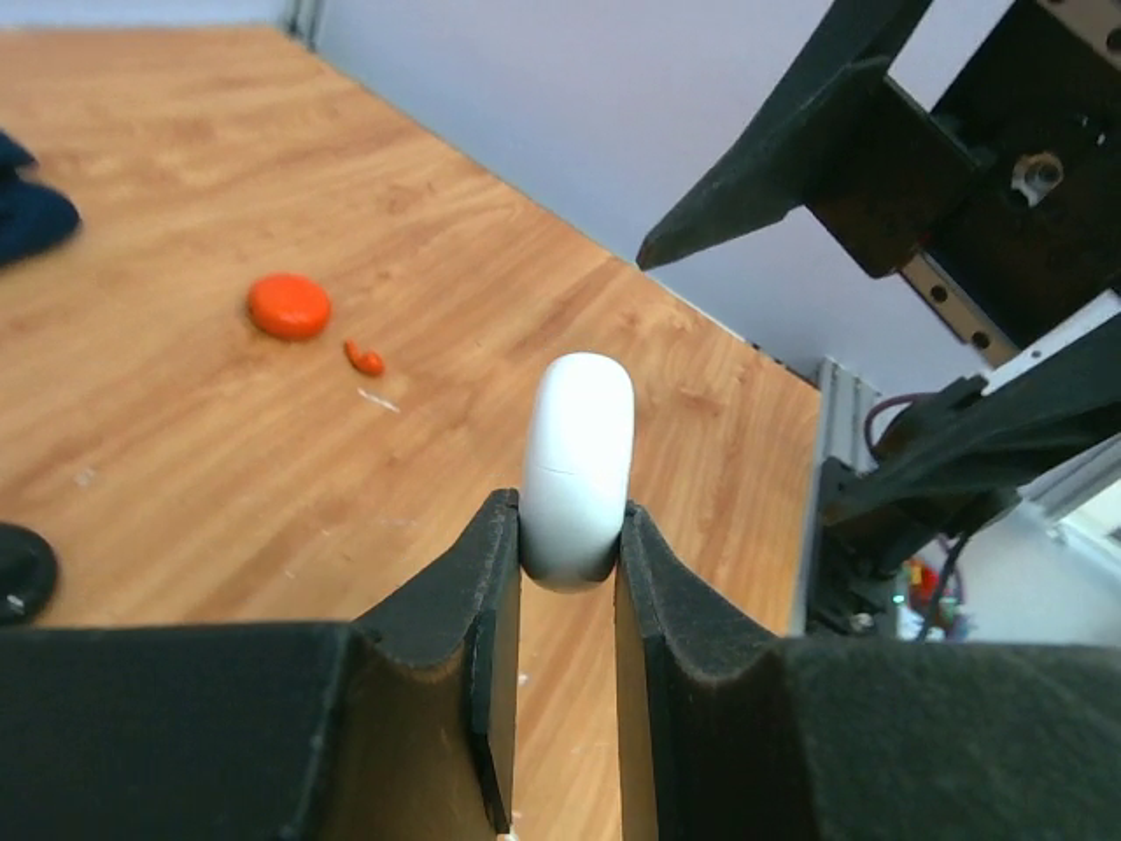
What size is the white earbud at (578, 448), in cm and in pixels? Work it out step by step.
Real size ≈ 4.5 cm
Opposite edges: (562, 589), (590, 354)
Apparent size = sqrt((590 - 562)^2 + (589 - 354)^2) = 237 px
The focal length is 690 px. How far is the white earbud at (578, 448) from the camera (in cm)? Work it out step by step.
Depth = focal length * real size / apparent size = 690 * 4.5 / 237 = 13.1 cm
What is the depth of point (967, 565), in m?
0.602
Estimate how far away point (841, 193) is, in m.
0.233
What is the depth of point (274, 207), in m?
0.503
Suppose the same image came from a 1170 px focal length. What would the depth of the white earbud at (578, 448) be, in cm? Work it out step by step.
Depth = focal length * real size / apparent size = 1170 * 4.5 / 237 = 22.2 cm
